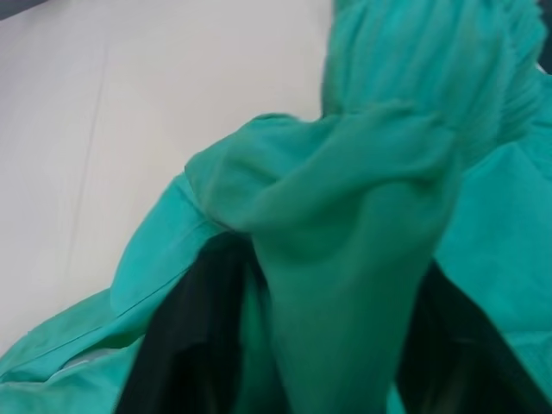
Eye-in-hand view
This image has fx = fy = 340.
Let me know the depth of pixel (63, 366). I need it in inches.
7.2 inches
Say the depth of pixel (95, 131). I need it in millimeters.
360 millimeters
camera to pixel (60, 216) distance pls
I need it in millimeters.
312 millimeters
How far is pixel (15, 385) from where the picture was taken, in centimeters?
19.8 centimeters
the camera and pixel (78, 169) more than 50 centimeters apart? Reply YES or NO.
NO
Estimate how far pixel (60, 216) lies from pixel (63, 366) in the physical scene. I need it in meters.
0.172 meters
